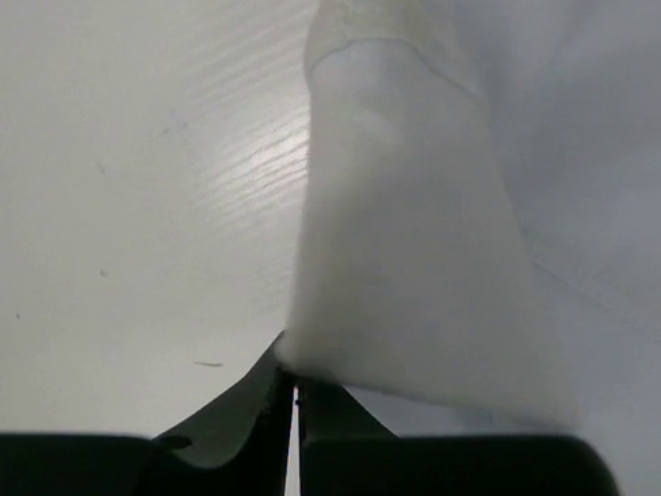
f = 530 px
- From where the camera stands, is pixel [407, 114] or pixel [132, 386] closer?
- It looks like pixel [407, 114] is nearer.
- How much extra distance from the camera does pixel [44, 388] have compared with pixel [493, 61]? (in cm)
- It's 8.3 cm deeper.
- Estimate how far pixel [461, 2] lies from pixel [496, 69] in the physical scene. (in cm)
- Straight line: 2.2 cm.
- As seen in the photo, which lies farther from the camera: pixel [461, 2] or pixel [267, 128]?
- Probably pixel [267, 128].
